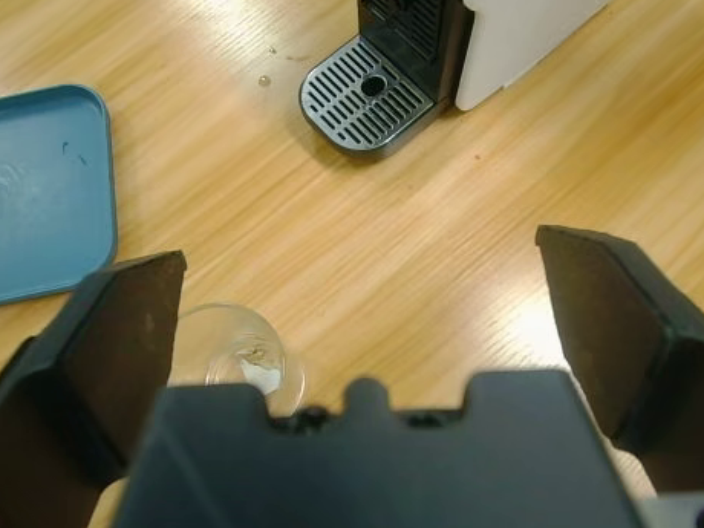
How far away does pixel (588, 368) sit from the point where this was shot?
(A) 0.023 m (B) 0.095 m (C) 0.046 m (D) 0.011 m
B

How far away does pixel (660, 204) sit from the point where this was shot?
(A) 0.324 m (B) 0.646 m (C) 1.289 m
A

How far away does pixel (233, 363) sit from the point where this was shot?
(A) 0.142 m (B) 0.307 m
B

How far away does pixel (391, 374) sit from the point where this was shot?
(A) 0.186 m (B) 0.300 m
B

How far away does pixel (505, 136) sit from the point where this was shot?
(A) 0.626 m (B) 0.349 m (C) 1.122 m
B

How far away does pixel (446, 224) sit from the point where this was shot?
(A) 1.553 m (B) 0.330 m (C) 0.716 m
B

